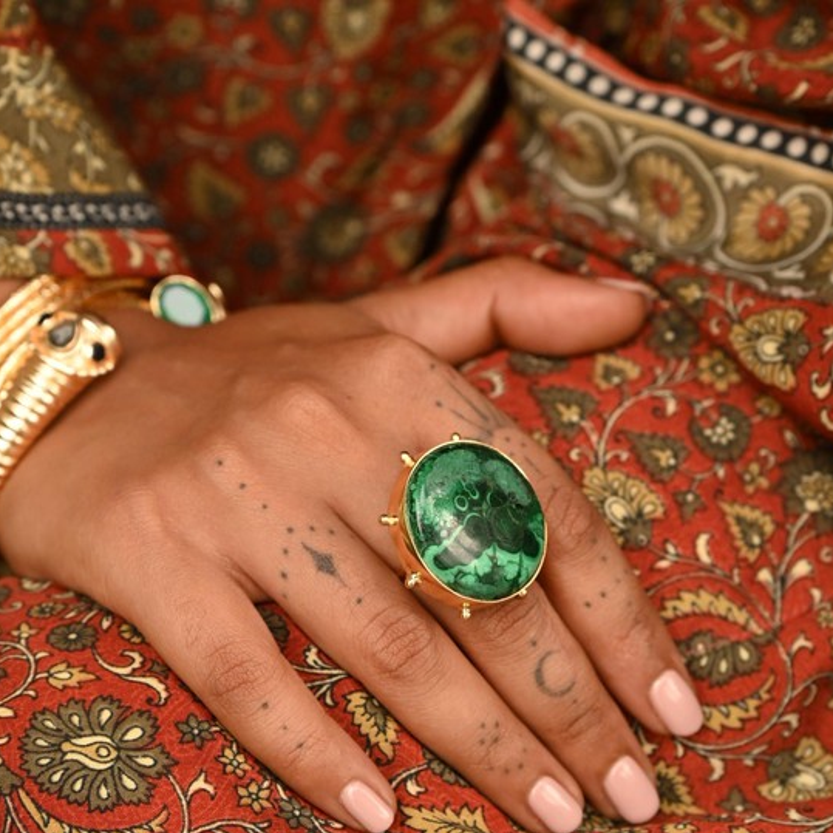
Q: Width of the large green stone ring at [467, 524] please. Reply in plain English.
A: Maybe 28 mm.
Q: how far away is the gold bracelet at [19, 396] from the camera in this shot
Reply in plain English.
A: Around 321 mm.
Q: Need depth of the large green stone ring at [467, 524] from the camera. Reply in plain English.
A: Depth: 284 mm.
